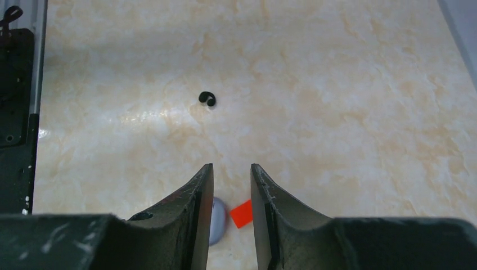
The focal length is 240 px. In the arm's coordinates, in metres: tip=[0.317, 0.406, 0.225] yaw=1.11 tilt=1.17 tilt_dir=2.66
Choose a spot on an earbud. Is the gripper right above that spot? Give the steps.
Earbud: at (206, 97)
Where the gripper would land: (226, 194)
Offset right in the picture ≈ -0.034 m
Offset up in the picture ≈ 0.145 m
Picture right, in the arm's axes = (cos(yaw), sin(yaw)) = (cos(1.11), sin(1.11)) = (0.445, 0.896)
Picture up, in the arm's axes = (-sin(yaw), cos(yaw)) = (-0.896, 0.445)
Move = offset right × picture right + offset up × picture up = -0.034 × (0.445, 0.896) + 0.145 × (-0.896, 0.445) = (-0.145, 0.034) m
New position = tip + move = (0.317, 0.406) + (-0.145, 0.034) = (0.172, 0.440) m
Distance to move = √((-0.145)² + 0.034²) = 0.149 m
Lined up (within 0.02 m)? 0.149 ≥ 0.02, so no
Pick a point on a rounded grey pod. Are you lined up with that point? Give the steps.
Rounded grey pod: at (219, 209)
Where the gripper would land: (226, 194)
Offset right in the picture ≈ -0.008 m
Offset up in the picture ≈ -0.022 m
Picture right, in the arm's axes = (cos(yaw), sin(yaw)) = (cos(1.11), sin(1.11)) = (0.445, 0.896)
Picture up, in the arm's axes = (-sin(yaw), cos(yaw)) = (-0.896, 0.445)
Move = offset right × picture right + offset up × picture up = -0.008 × (0.445, 0.896) + (-0.022) × (-0.896, 0.445) = (0.016, -0.017) m
New position = tip + move = (0.317, 0.406) + (0.016, -0.017) = (0.333, 0.389) m
Distance to move = √(0.016² + (-0.017)²) = 0.023 m
Lined up (within 0.02 m)? 0.023 ≥ 0.02, so no
